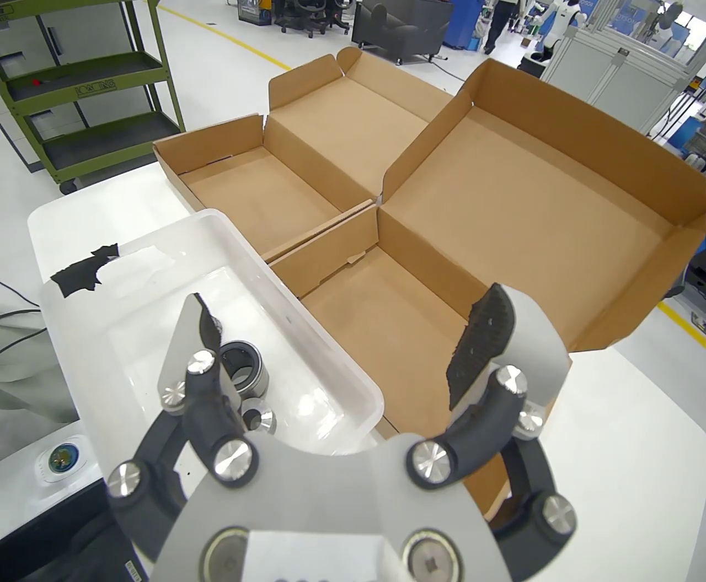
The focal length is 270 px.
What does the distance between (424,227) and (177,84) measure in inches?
92.61

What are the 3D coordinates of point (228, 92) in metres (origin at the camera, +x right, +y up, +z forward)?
(-0.820, 1.311, 1.792)

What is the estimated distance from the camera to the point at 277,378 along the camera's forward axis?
1.016 ft

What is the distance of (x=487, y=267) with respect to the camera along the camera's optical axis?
1.082 feet

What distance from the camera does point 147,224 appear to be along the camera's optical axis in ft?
1.349

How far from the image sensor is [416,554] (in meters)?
0.044

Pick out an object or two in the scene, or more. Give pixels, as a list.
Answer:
- ring (245, 365)

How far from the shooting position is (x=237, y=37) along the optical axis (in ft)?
8.176

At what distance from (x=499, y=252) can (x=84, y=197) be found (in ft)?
2.151

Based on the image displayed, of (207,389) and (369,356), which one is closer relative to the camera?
(207,389)

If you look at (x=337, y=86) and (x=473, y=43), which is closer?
(x=337, y=86)

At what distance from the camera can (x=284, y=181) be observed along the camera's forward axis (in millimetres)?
498

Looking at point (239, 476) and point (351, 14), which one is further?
point (351, 14)

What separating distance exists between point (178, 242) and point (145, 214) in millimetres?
180

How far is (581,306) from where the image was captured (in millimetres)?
292

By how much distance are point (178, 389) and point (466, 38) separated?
4.579 meters

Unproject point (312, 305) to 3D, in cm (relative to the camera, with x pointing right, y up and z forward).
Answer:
(-4.7, -3.5, 36.7)

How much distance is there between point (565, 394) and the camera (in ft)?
1.094
